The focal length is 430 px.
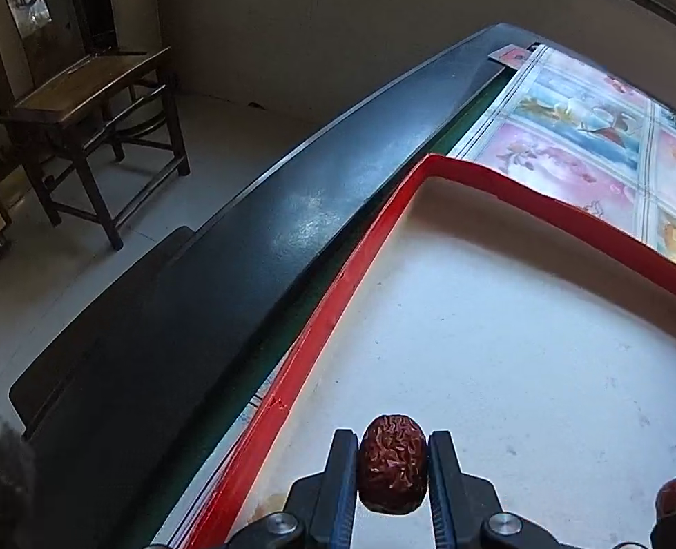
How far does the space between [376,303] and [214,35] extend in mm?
1686

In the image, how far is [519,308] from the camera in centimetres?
19.4

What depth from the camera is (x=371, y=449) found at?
0.356 ft

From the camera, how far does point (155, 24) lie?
54.07 inches

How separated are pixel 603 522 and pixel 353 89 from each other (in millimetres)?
1487

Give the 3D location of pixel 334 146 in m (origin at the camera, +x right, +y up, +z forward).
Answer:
(-0.004, 0.083, 0.267)

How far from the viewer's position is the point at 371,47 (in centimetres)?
125.4

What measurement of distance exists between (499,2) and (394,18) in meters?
0.328

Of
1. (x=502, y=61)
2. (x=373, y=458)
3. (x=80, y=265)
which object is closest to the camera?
(x=373, y=458)

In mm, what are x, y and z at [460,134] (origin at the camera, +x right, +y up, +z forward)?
(87, 106, 296)

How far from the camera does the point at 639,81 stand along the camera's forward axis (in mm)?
873

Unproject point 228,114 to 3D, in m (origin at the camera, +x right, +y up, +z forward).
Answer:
(-0.469, 0.677, 1.672)

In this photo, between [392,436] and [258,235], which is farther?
[258,235]

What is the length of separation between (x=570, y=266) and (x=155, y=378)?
21.6 centimetres

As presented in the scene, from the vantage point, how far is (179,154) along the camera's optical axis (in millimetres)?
1354

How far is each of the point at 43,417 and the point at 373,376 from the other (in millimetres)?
152

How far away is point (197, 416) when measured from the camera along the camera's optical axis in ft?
0.513

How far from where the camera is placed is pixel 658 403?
16.2 cm

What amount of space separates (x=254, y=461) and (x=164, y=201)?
1.360 meters

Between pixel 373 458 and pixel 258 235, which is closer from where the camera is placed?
pixel 373 458

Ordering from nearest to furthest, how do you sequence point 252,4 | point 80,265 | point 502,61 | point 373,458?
point 373,458
point 502,61
point 80,265
point 252,4

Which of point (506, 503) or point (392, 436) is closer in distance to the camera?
point (392, 436)

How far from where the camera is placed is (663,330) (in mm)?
190
